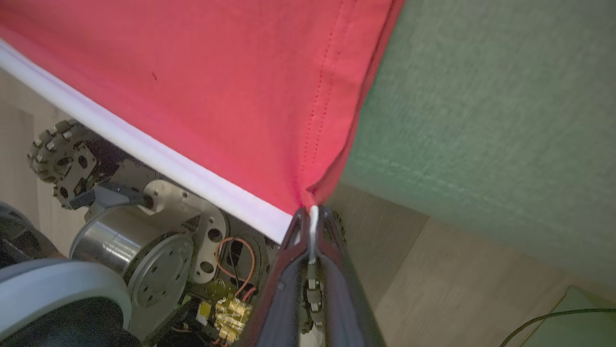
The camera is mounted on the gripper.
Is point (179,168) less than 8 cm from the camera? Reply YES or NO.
NO
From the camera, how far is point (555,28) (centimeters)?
Point (555,28) is at a depth of 8.4 cm.
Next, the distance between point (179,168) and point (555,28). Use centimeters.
A string stretched from point (179,168) to point (555,28) would measure 19.4 cm.
